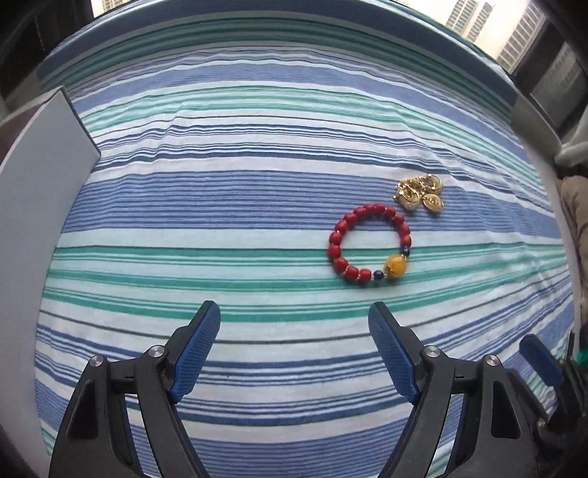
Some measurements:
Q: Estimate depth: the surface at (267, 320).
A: It's about 125 millimeters away.
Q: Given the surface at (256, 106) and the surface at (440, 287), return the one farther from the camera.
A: the surface at (256, 106)
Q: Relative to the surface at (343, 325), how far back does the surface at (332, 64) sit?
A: By about 122 millimeters.
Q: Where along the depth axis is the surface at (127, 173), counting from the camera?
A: The surface at (127, 173) sits about 149 millimeters away.
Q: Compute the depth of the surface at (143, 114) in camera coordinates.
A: About 178 millimeters.
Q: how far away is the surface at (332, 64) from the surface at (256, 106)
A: roughly 159 millimeters
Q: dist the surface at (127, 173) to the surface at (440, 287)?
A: Approximately 266 millimeters.
